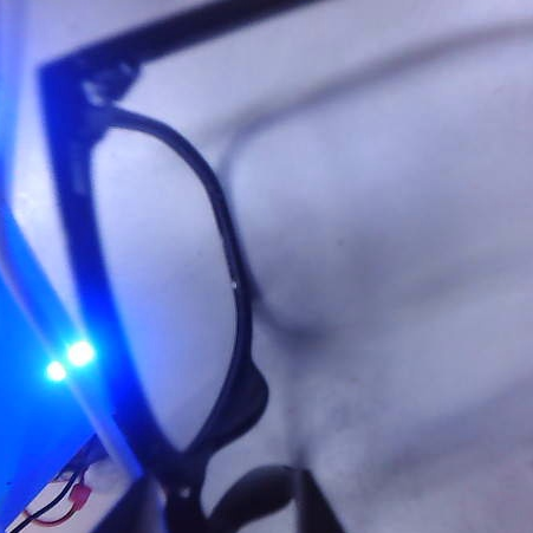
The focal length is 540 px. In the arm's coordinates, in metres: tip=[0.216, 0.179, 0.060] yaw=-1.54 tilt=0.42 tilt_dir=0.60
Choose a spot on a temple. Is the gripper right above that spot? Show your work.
Temple: pixel (235, 10)
Spot straight below the gripper: (277, 387)
Error right in the picture ≈ -0.009 m
Error up in the picture ≈ 0.085 m
Picture right, in the arm's axes = (cos(yaw), sin(yaw)) = (cos(-1.54), sin(-1.54)) = (0.031, -1.000)
Picture up, in the arm's axes = (-sin(yaw), cos(yaw)) = (1.000, 0.031)
Move = error right × picture right + error up × picture up = -0.009 × (0.031, -1.000) + 0.085 × (1.000, 0.031) = (0.085, 0.012) m
New position = tip + move = (0.216, 0.179) + (0.085, 0.012) = (0.301, 0.191) m
Length of the move = √(0.085² + 0.012²) = 0.086 m
Lined up (within 0.02 m)? 0.086 ≥ 0.02, so no
